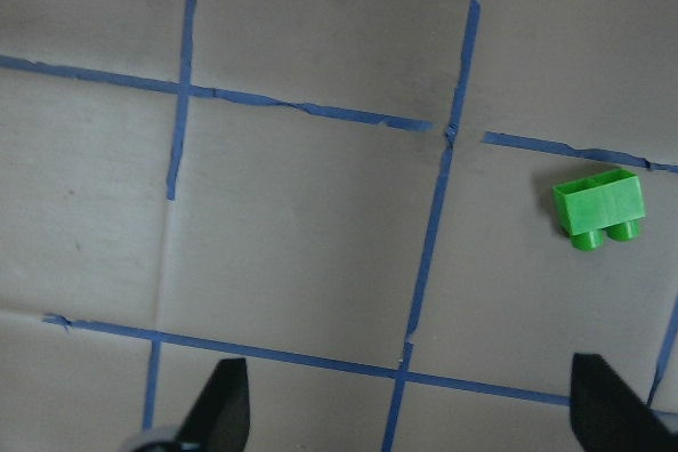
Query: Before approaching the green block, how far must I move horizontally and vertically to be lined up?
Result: right 0.182 m; up 0.013 m
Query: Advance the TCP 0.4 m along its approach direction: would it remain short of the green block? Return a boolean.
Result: false
